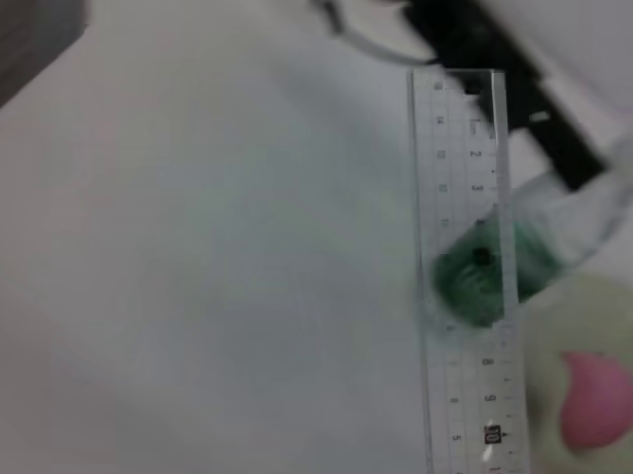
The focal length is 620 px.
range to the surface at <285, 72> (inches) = 18.4
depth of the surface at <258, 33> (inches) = 18.6
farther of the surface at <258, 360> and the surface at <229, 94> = surface at <229, 94>
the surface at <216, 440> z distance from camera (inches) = 11.7
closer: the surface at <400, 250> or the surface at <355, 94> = surface at <400, 250>
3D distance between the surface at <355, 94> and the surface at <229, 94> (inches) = 4.6
